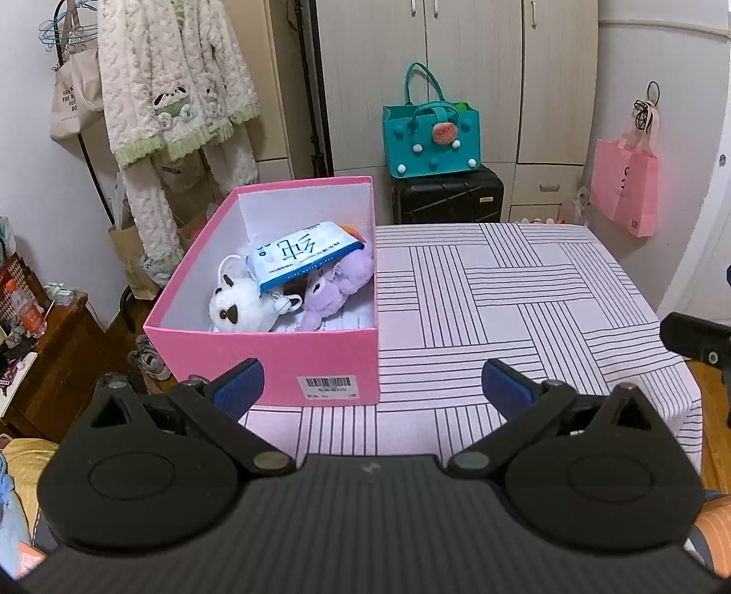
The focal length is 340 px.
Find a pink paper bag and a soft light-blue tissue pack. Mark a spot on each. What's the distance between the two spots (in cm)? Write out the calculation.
Pink paper bag: at (625, 166), depth ≈ 84.4 cm
Soft light-blue tissue pack: at (300, 252), depth ≈ 37.4 cm
Gap across the image ≈ 99.1 cm
Depth gap = 84.4 - 37.4 = 47.0 cm
Straight-line distance = √(gap across the image² + depth gap²) = √(99.1² + 47.0²) = 109.7 cm
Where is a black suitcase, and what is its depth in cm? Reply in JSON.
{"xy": [470, 197], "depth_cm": 101.9}
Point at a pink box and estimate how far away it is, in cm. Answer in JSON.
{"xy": [265, 211], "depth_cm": 49.0}
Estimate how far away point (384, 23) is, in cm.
85.1
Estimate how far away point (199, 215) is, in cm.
113.2
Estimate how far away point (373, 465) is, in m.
0.056
